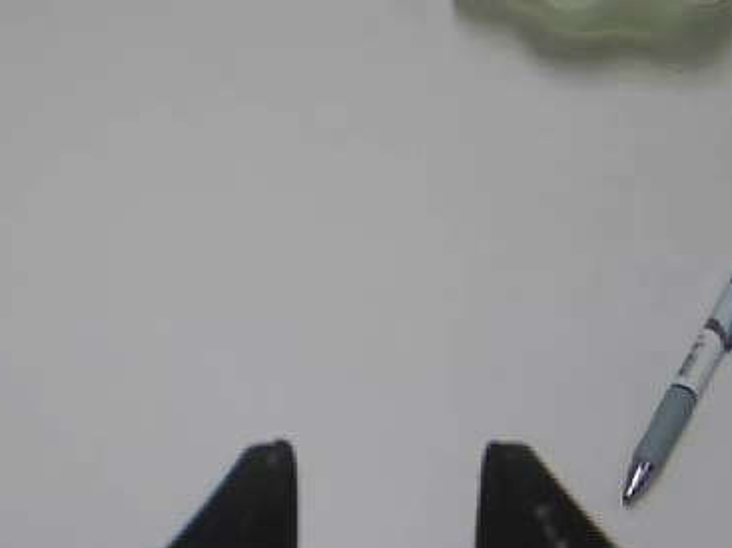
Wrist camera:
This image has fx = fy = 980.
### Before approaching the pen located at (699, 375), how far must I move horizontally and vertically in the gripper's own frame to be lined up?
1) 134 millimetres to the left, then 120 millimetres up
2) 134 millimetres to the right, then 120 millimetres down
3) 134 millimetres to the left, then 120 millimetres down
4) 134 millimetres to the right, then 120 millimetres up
2

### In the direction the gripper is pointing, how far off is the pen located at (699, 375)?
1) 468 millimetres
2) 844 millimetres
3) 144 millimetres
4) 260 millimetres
4

